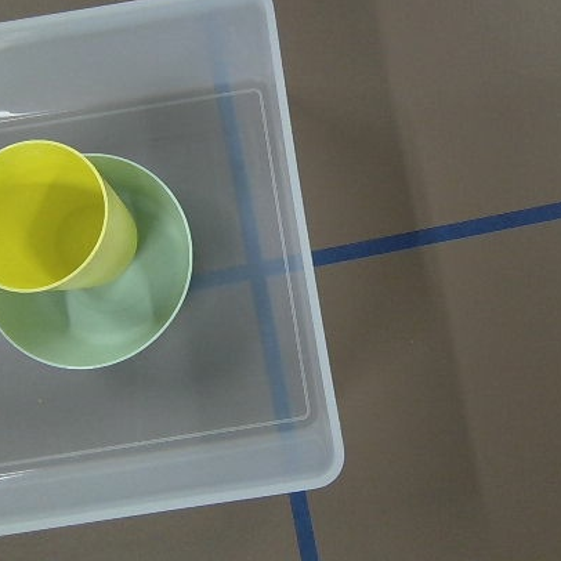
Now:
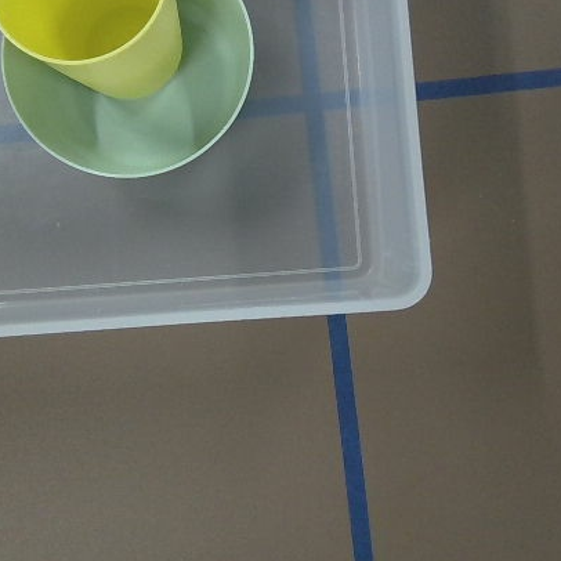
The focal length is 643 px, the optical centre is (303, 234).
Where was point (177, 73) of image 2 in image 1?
[135, 258]
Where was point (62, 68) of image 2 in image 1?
[26, 291]
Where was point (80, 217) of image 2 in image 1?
[60, 392]
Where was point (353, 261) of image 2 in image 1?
[302, 412]
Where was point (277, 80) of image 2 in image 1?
[223, 254]
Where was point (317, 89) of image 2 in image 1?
[259, 258]
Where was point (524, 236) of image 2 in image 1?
[456, 375]
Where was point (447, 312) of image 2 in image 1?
[392, 452]
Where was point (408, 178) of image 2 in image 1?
[320, 368]
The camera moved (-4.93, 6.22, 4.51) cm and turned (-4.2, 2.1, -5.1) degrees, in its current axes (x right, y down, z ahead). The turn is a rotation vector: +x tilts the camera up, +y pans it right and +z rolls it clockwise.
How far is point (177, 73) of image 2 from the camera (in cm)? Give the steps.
In image 1: (135, 258)
Lens distortion: small
Without the rotation = (135, 258) rotated by (4.2, -2.1, 5.1) degrees = (110, 195)
Disparity in y = 195 − 73 = 122 px
Pixels from centre = 195 − 234 = -39 px
Depth = (focal length × move down − pixels from centre × move ahead) / disparity = (643 × 6.22 − (-39) × 4.51) / 122 = (3999.46 − (-175.89)) / 122 = 4175.35 / 122 = 34.2 cm
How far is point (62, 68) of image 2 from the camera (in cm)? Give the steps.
In image 1: (26, 291)
Lens distortion: small
Without the rotation = (26, 291) rotated by (4.2, -2.1, 5.1) degrees = (-4, 218)
Disparity in y = 218 − 68 = 150 px
Pixels from centre = 218 − 234 = -16 px
Depth = (focal length × move down − pixels from centre × move ahead) / disparity = (643 × 6.22 − (-16) × 4.51) / 150 = (3999.46 − (-72.16)) / 150 = 4071.62 / 150 = 27.1 cm
